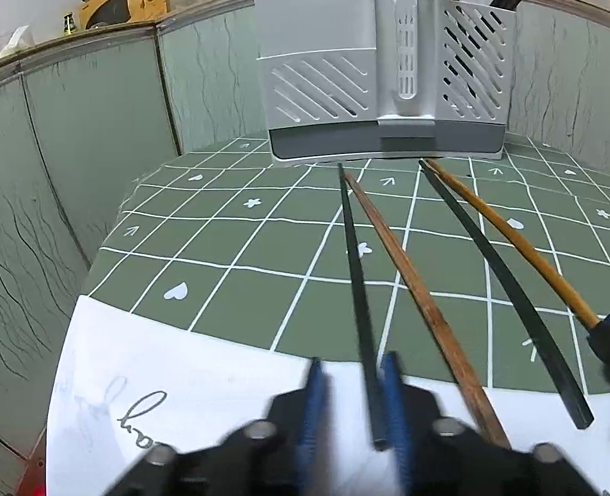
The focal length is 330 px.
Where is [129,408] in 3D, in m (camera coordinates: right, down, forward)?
(-0.081, 0.067, 0.119)

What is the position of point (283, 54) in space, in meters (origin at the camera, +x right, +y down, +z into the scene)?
(-0.024, -0.170, 0.254)

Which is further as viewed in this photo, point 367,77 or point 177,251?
point 367,77

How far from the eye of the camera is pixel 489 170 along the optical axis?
267mm

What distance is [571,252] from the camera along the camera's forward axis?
16.1 centimetres

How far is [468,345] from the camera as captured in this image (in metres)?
0.125

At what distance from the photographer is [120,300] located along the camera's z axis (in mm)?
185

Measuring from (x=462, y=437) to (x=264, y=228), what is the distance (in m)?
0.182

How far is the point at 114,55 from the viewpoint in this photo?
63.1cm

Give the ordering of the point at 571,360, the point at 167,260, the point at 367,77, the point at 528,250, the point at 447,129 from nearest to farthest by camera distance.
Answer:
the point at 571,360, the point at 528,250, the point at 167,260, the point at 367,77, the point at 447,129

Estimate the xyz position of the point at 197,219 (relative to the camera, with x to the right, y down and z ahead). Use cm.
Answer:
(-8.7, -2.4, 25.4)

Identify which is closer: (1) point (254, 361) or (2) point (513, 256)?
(1) point (254, 361)

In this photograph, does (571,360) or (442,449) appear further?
(571,360)

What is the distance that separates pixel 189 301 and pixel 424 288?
0.126 meters

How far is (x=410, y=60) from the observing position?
0.824ft

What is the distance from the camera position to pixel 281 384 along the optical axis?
0.406ft

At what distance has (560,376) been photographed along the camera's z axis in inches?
3.93

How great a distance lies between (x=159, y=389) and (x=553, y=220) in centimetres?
27.0

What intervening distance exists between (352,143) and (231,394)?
9.88 inches

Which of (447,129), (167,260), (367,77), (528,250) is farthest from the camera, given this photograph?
(447,129)

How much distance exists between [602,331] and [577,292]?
3.6 cm

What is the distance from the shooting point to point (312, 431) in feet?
0.265

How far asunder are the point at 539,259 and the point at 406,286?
0.086 metres
